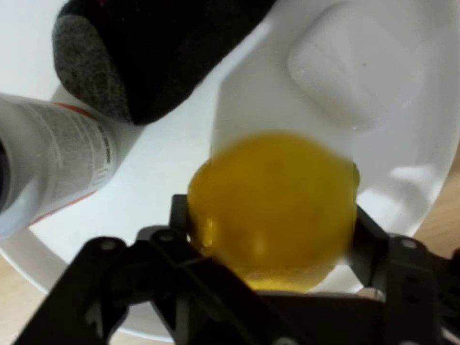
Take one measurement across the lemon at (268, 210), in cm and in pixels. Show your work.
Actual size ≈ 6.7 cm
Endpoints: (187, 204), (355, 218)
Apparent size = √((355 − 187)² + (218 − 204)²) = 169 px
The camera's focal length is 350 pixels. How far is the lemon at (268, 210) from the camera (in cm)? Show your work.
Distance = focal length × actual size / apparent size = 350 × 6.7 / 169 = 13.9 cm
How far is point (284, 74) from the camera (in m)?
0.188
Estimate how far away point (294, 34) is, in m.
0.184
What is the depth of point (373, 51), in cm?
16.4
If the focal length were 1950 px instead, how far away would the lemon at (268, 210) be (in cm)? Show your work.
Distance = focal length × actual size / apparent size = 1950 × 6.7 / 169 = 77.3 cm
